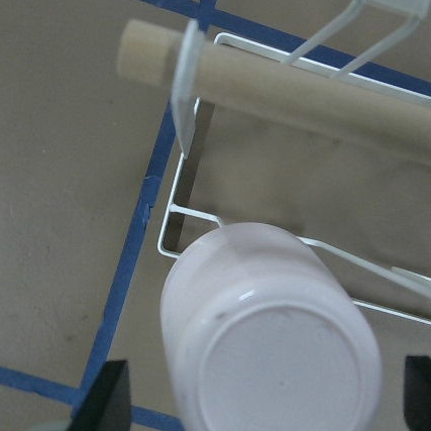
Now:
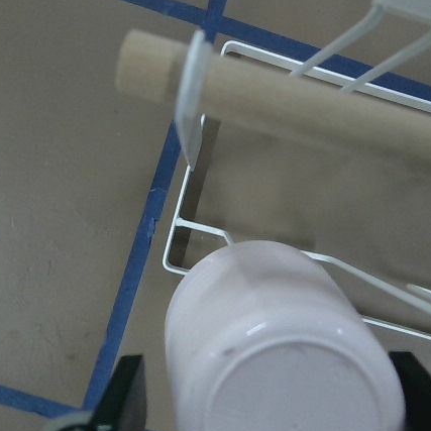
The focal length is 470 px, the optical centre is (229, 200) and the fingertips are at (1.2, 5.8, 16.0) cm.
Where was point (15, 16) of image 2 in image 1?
[13, 8]
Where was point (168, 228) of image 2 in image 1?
[162, 214]
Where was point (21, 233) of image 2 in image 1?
[20, 219]
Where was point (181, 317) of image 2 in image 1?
[176, 291]
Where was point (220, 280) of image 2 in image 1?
[212, 255]
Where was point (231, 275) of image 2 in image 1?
[223, 250]
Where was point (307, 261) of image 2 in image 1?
[295, 240]
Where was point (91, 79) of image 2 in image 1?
[87, 68]
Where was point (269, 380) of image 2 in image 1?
[258, 341]
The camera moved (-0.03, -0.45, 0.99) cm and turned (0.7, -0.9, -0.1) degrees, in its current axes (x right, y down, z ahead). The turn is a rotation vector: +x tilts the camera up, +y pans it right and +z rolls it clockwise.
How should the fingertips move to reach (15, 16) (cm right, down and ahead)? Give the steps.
Same point in image 1: (13, 8)
Lens distortion: small
Corrected for the turn = (13, 8) rotated by (-0.7, 0.9, 0.1) degrees = (23, 16)
Shift in x = 23 - 15 = 8 px, too small to triangulate
Depth ~ 26.5 cm
Right of the camera = (x - centre x) * depth / focal length = (15 - 229) * 26.5 / 470 = -12.1 cm
Down from the camera = (y - centre y) * depth / focal length = (16 - 200) * 26.5 / 470 = -10.4 cm
From the fingertips = (right, down, depth) - fingertips = (-12.1, -10.4, 26.5) - (1.2, 5.8, 16.0) = (-13.3, -16.2, 10.5) cm
Would closing now pinch that exact spot? no
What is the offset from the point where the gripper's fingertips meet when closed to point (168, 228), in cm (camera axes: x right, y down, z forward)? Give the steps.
Same point in image 1: (162, 214)
Lens distortion: small
Corrected for the turn = (162, 214) rotated by (-0.7, 0.9, 0.1) degrees = (169, 220)
Shift in y = 220 - 228 = -8 px, too small to triangulate
Depth ~ 26.7 cm
Right of the camera = (x - centre x) * depth / focal length = (168 - 229) * 26.7 / 470 = -3.5 cm
Down from the camera = (y - centre y) * depth / focal length = (228 - 200) * 26.7 / 470 = 1.6 cm
From the fingertips = (right, down, depth) - fingertips = (-3.5, 1.6, 26.7) - (1.2, 5.8, 16.0) = (-4.7, -4.2, 10.7) cm
Would closing now pinch that exact spot? no
